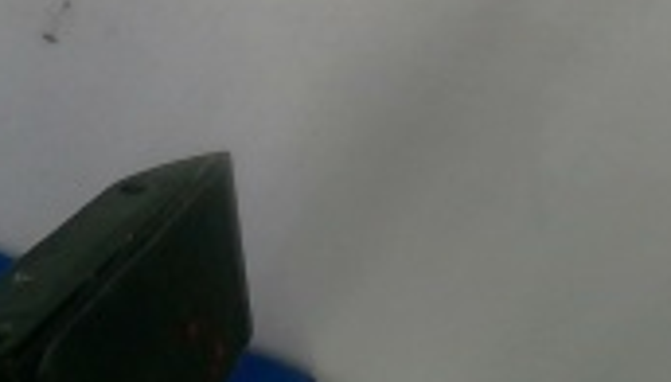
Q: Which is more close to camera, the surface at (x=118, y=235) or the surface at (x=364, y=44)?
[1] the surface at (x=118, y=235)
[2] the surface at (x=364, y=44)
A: 1
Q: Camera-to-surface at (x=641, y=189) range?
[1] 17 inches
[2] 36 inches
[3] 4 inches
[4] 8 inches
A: 4
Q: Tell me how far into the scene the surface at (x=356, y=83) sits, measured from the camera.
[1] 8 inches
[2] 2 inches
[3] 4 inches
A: 1
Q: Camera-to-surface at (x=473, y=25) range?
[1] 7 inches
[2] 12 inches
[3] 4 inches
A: 1
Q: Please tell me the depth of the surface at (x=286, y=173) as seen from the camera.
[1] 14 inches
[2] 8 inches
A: 2
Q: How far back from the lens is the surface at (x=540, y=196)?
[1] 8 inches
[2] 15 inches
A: 1
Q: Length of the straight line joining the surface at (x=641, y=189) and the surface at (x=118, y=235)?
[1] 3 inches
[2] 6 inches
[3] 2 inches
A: 2
